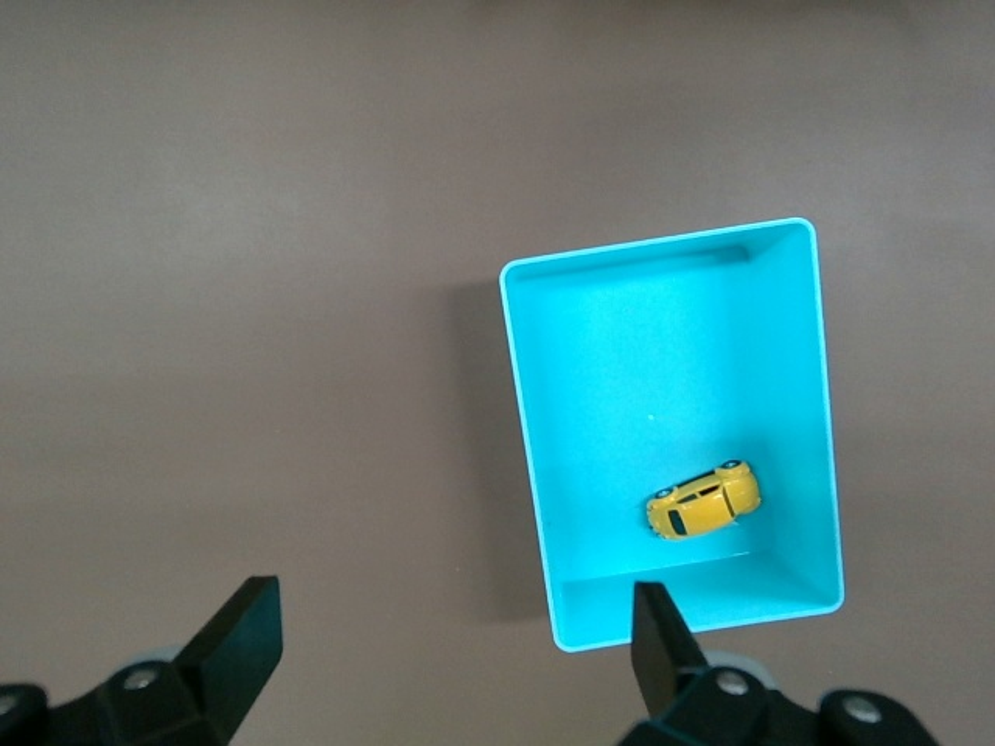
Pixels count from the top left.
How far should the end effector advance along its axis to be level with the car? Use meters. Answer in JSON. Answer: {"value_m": 0.370}
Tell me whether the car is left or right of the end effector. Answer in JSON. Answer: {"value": "right"}
